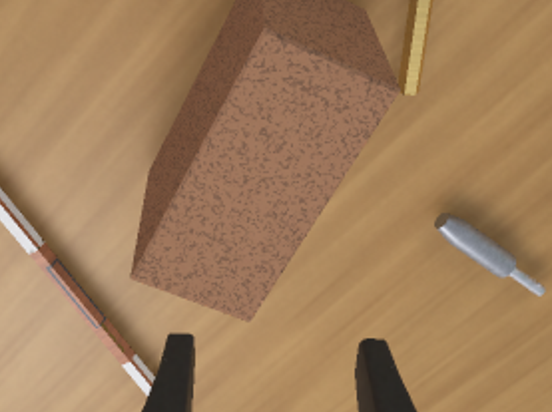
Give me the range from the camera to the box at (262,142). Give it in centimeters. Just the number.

17.8

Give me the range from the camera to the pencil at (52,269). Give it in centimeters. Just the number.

25.4

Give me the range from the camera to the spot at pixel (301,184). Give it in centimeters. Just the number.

18.5

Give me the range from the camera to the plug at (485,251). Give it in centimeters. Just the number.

25.6

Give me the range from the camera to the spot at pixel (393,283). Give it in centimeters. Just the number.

27.3

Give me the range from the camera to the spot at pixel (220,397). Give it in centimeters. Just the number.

30.0

